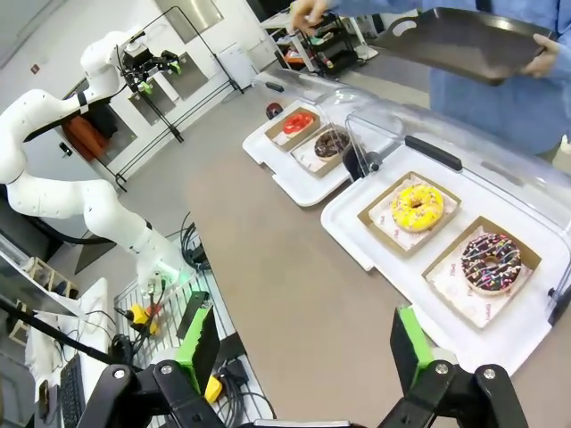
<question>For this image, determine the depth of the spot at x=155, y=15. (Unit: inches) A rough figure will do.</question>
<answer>It's about 119 inches away.</answer>
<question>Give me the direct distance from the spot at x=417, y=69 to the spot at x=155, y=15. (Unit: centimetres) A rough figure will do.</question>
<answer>Estimated: 292 centimetres.</answer>
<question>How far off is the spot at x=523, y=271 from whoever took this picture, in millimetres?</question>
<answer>About 370 millimetres from the camera.</answer>
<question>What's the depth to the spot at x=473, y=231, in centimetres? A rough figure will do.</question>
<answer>Somewhere near 45 centimetres.</answer>
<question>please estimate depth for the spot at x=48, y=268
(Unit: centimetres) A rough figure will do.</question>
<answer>Depth: 268 centimetres.</answer>
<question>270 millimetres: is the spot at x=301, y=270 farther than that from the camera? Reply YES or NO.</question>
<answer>YES</answer>
